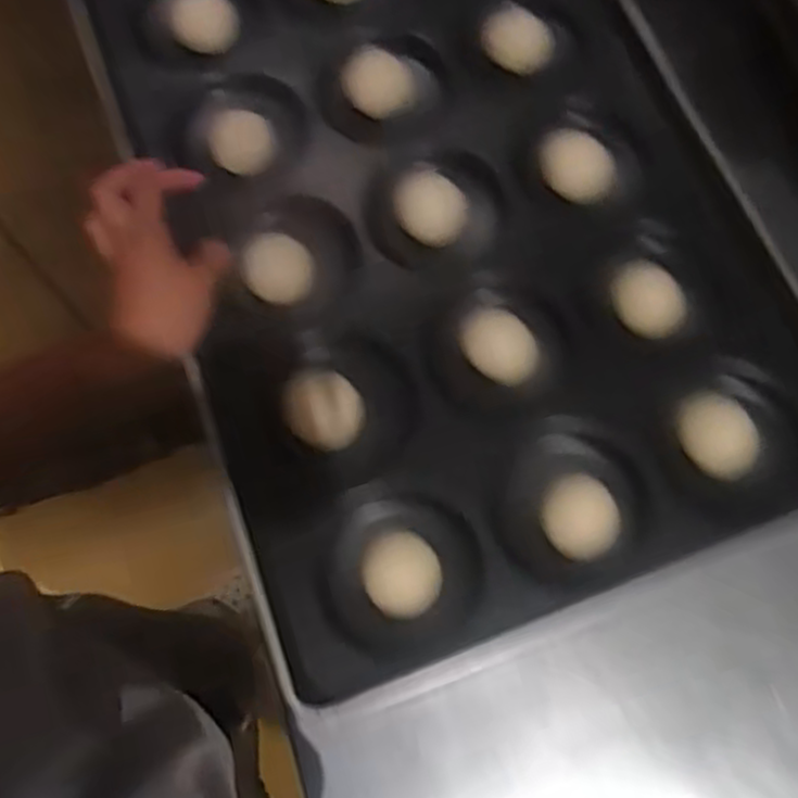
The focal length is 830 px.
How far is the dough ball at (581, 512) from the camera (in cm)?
51.1
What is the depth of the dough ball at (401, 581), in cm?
50.2
